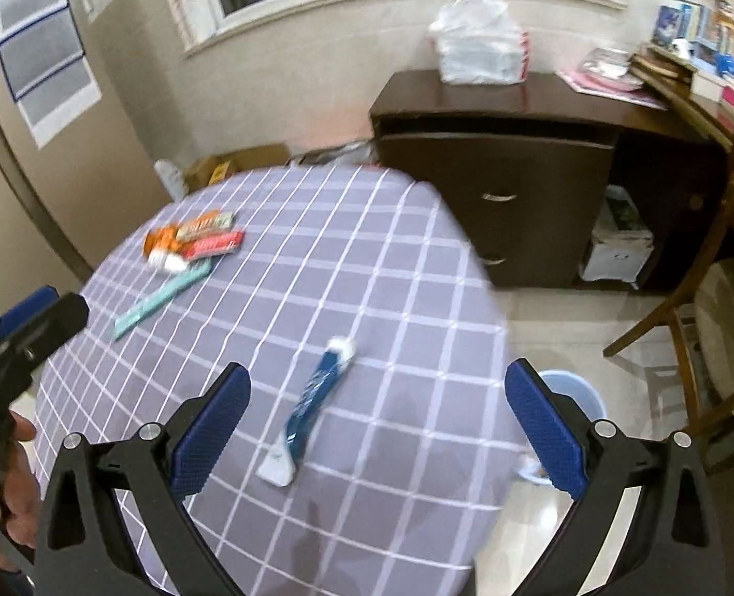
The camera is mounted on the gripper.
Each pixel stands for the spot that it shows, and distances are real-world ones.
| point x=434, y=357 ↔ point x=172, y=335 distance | 9.1 inches |
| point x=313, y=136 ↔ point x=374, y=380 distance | 46.3 inches |
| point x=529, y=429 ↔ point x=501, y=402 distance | 3.6 inches |
